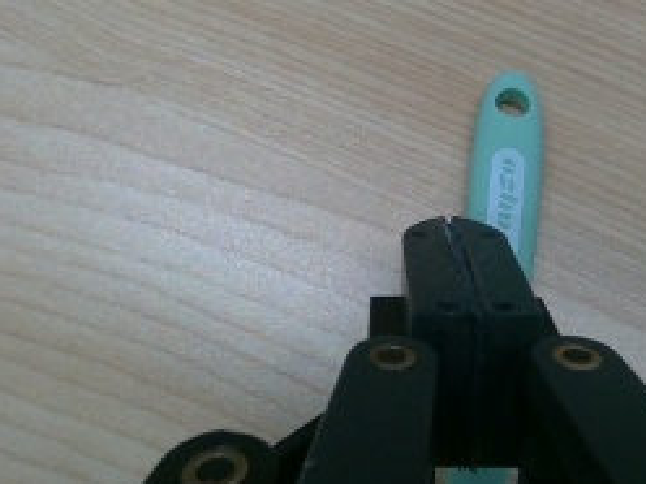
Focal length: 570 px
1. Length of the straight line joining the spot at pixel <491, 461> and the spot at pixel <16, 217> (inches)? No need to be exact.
about 4in
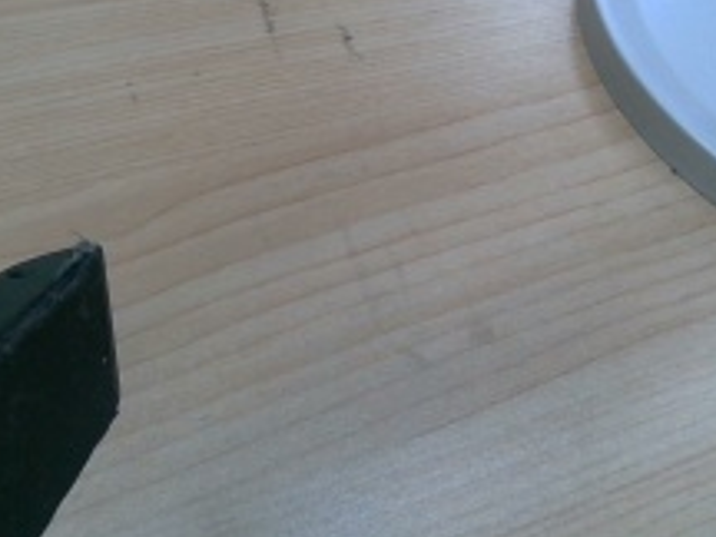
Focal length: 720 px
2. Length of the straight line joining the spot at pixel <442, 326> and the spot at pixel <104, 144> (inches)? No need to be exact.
about 4in
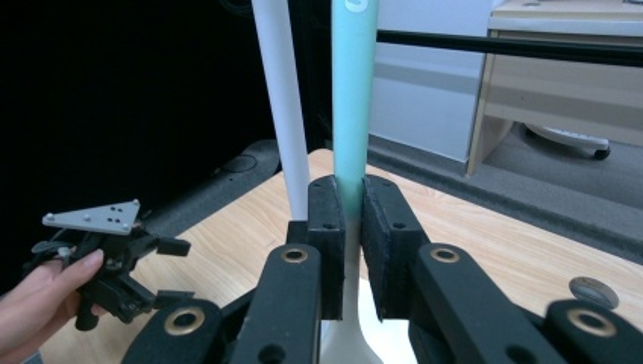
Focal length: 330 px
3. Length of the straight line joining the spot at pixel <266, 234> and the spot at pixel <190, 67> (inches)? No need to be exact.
about 46in
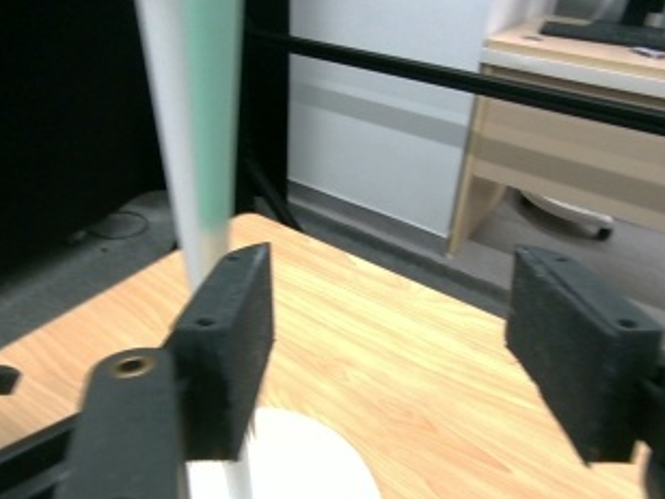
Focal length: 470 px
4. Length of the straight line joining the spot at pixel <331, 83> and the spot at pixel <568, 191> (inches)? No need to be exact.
about 34in
